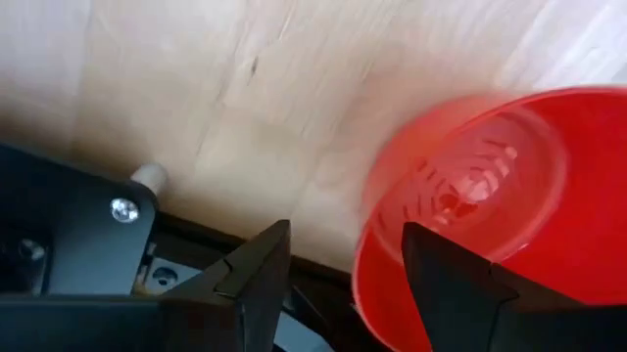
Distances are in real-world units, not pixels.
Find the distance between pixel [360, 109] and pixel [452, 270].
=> ~75 millimeters.
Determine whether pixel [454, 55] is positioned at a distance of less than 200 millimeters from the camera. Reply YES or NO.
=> YES.
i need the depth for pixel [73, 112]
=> ~118 millimeters.
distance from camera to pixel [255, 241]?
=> ~86 millimeters.
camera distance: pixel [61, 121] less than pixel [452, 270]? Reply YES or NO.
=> NO.
